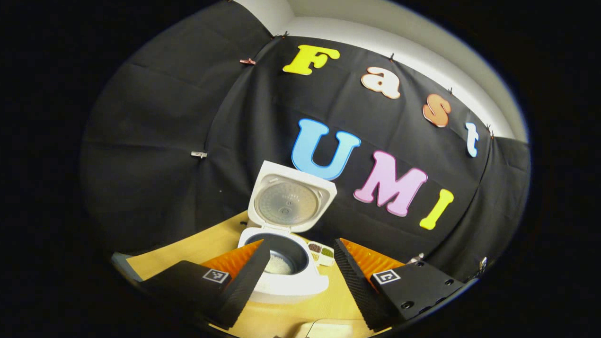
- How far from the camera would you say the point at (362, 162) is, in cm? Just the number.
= 71.6
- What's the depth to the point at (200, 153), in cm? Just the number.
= 76.3
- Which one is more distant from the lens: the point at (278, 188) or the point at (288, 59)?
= point at (288, 59)
